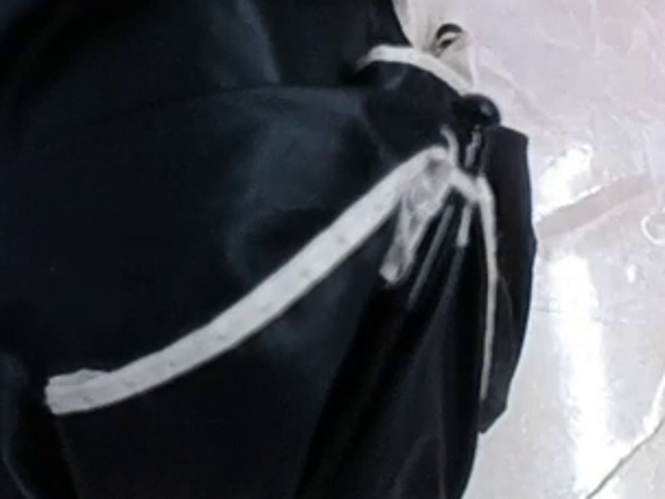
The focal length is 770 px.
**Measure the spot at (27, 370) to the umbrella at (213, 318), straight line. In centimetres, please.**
They're about 1.6cm apart.

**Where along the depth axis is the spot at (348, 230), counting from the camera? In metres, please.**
I'd say 0.064m.

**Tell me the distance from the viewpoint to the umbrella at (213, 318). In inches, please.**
The depth is 2.3in.

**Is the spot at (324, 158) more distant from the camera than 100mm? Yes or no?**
No

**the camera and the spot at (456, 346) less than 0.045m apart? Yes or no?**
No

